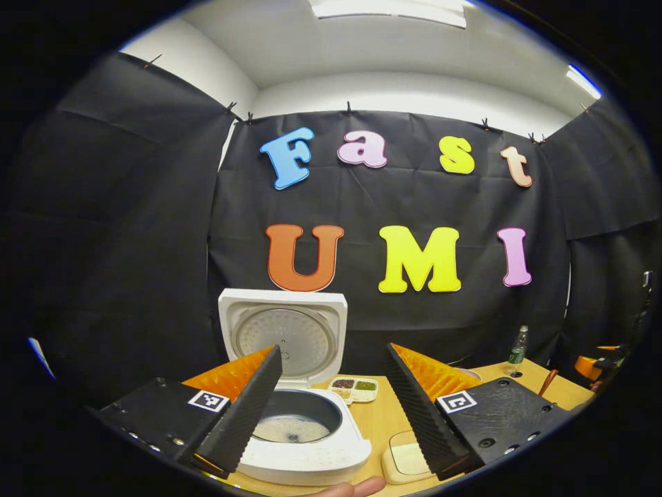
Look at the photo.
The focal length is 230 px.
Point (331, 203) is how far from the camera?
35.3 inches

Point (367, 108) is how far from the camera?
37.1 inches

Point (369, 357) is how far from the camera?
30.2 inches

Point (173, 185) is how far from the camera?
25.7 inches

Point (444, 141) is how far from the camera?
34.0 inches

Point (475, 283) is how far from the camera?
29.7 inches

